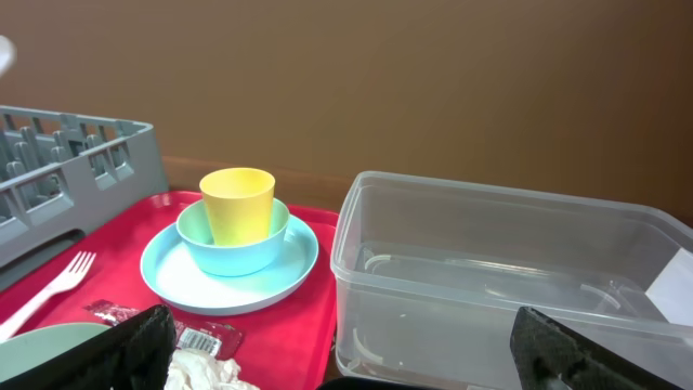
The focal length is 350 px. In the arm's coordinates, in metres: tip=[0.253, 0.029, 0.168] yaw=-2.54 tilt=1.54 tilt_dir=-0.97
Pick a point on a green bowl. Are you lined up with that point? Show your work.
Green bowl: at (37, 346)
Where the gripper would land if lowered vertically: below the image
Error right in the image: about -0.199 m
Error up in the image: about 0.097 m
Image right, in the arm's axes = (cos(yaw), sin(yaw)) = (cos(-2.54), sin(-2.54)) = (-0.824, -0.566)
Image up, in the arm's axes = (-sin(yaw), cos(yaw)) = (0.566, -0.824)
Move = error right * image right + error up * image up = -0.199 * (-0.824, -0.566) + 0.097 * (0.566, -0.824) = (0.219, 0.033) m
Goal = tip + move = (0.253, 0.029) + (0.219, 0.033) = (0.472, 0.062) m
Length of the move = sqrt(0.219^2 + 0.033^2) = 0.221 m
Lined up (within 0.02 m)? 0.221 >= 0.02, so no
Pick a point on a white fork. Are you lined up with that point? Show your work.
White fork: at (70, 276)
Where the gripper would land if lowered vertically: below the image
Error right in the image: about -0.260 m
Error up in the image: about 0.204 m
Image right, in the arm's axes = (cos(yaw), sin(yaw)) = (cos(-2.54), sin(-2.54)) = (-0.824, -0.566)
Image up, in the arm's axes = (-sin(yaw), cos(yaw)) = (0.566, -0.824)
Move = error right * image right + error up * image up = -0.260 * (-0.824, -0.566) + 0.204 * (0.566, -0.824) = (0.330, -0.021) m
Goal = tip + move = (0.253, 0.029) + (0.330, -0.021) = (0.583, 0.008) m
Length of the move = sqrt(0.330^2 + (-0.021)^2) = 0.331 m
Lined up (within 0.02 m)? 0.331 >= 0.02, so no
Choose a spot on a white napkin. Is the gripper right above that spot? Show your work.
White napkin: at (198, 373)
Where the gripper would land if lowered vertically: below the image
Error right in the image: about -0.085 m
Error up in the image: about 0.084 m
Image right, in the arm's axes = (cos(yaw), sin(yaw)) = (cos(-2.54), sin(-2.54)) = (-0.824, -0.566)
Image up, in the arm's axes = (-sin(yaw), cos(yaw)) = (0.566, -0.824)
Move = error right * image right + error up * image up = -0.085 * (-0.824, -0.566) + 0.084 * (0.566, -0.824) = (0.118, -0.021) m
Goal = tip + move = (0.253, 0.029) + (0.118, -0.021) = (0.371, 0.008) m
Length of the move = sqrt(0.118^2 + (-0.021)^2) = 0.120 m
Lined up (within 0.02 m)? 0.120 >= 0.02, so no
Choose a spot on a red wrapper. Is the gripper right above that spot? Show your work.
Red wrapper: at (212, 337)
Where the gripper would land if lowered vertically: below the image
Error right in the image: about -0.097 m
Error up in the image: about 0.138 m
Image right, in the arm's axes = (cos(yaw), sin(yaw)) = (cos(-2.54), sin(-2.54)) = (-0.824, -0.566)
Image up, in the arm's axes = (-sin(yaw), cos(yaw)) = (0.566, -0.824)
Move = error right * image right + error up * image up = -0.097 * (-0.824, -0.566) + 0.138 * (0.566, -0.824) = (0.158, -0.059) m
Goal = tip + move = (0.253, 0.029) + (0.158, -0.059) = (0.411, -0.030) m
Length of the move = sqrt(0.158^2 + (-0.059)^2) = 0.169 m
Lined up (within 0.02 m)? 0.169 >= 0.02, so no
